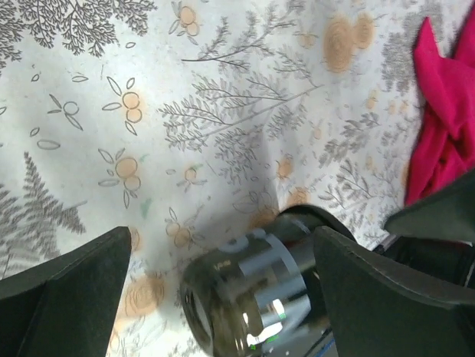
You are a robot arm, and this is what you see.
The off-center distance of the pink cloth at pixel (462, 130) from the gripper centerline is 29.2 centimetres right.
Only counting the approach direction, the pink cloth is forward of the fingertip plane by 23.3 centimetres.
